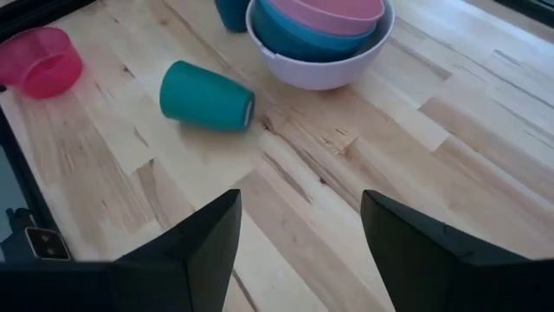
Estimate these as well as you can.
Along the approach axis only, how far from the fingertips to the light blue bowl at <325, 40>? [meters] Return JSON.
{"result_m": 0.235}

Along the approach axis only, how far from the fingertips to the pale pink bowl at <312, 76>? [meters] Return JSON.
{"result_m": 0.246}

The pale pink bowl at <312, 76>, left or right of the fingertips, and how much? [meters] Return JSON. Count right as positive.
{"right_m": 0.030}

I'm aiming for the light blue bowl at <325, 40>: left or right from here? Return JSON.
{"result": "right"}

